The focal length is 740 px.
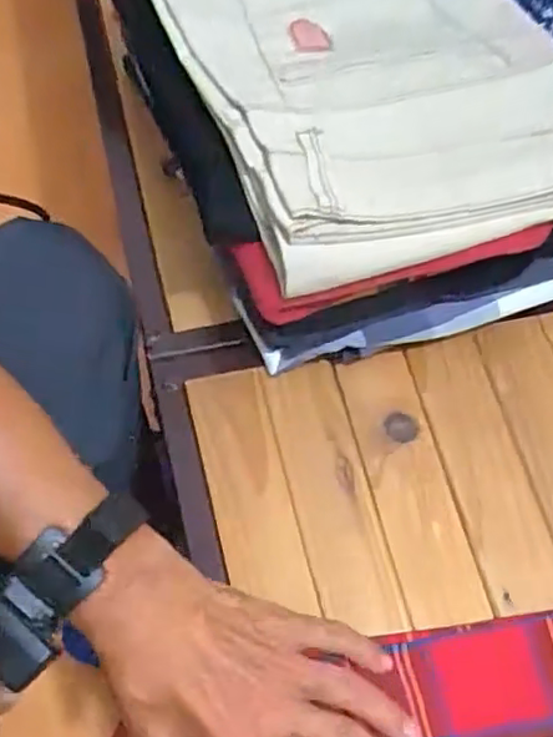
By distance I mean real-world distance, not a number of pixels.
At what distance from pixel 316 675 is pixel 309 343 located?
0.20 metres

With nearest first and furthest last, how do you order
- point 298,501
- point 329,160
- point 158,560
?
1. point 158,560
2. point 329,160
3. point 298,501

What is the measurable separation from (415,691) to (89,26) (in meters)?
0.55

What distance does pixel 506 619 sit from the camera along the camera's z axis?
428 millimetres

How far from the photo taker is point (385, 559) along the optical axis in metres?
0.45

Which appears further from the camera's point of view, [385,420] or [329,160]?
[385,420]

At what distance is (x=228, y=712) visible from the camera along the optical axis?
34.8 cm

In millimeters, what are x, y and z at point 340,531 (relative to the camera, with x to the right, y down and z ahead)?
(40, 104, 460)

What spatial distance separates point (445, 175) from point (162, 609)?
11.72 inches

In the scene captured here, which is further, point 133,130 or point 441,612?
point 133,130

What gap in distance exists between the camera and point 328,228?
41.6 cm

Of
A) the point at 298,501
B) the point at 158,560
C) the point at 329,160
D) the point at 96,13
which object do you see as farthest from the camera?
the point at 96,13

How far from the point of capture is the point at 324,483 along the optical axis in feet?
1.54

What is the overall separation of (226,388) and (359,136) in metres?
0.17

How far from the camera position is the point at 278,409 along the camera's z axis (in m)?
0.48

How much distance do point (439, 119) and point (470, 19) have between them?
13.7 cm

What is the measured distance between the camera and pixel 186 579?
369 millimetres

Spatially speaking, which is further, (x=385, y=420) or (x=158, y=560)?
(x=385, y=420)

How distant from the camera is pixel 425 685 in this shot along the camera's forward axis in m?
0.40

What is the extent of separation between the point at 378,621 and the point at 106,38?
0.47 m

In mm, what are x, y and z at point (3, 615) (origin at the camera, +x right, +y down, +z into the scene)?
(-136, 123, 349)

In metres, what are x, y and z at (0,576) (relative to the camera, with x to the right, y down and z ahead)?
(-0.137, 0.103, 0.349)

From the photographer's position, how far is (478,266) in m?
0.47
